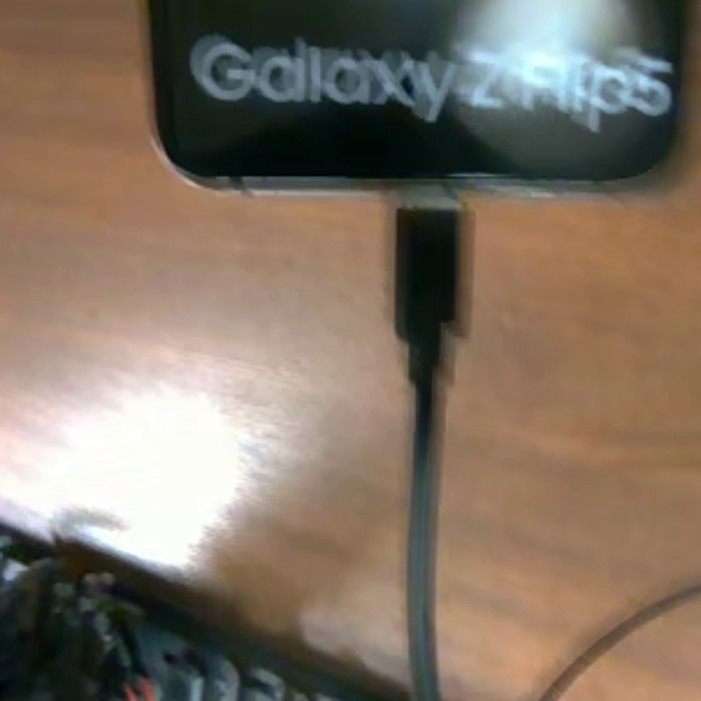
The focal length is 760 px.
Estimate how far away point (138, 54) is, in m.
0.458
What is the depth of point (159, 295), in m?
0.455
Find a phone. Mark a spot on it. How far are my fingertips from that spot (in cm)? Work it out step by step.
Where the fingertips would meet: at (448, 605), depth: about 9.5 cm
Phone: at (393, 47), depth: about 9.3 cm
Ahead = object depth - fingertip depth = 9.3 - 9.5 = -0.2 cm
Right of the fingertips: about -0.7 cm
Down from the fingertips: about -7.0 cm
Total distance = sqrt(ahead^2 + right^2 + down^2) = sqrt((-0.2)^2 + (-0.7)^2 + (-7.0)^2) = 7.0 cm
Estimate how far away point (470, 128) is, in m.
0.096
